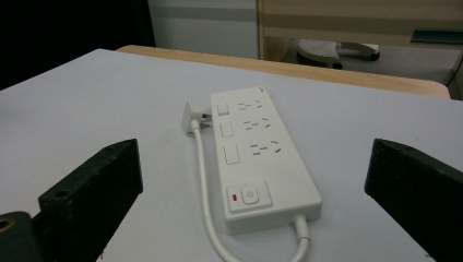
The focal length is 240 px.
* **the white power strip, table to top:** 1 inch.
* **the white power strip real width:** 3 inches.
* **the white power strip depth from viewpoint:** 9 inches.
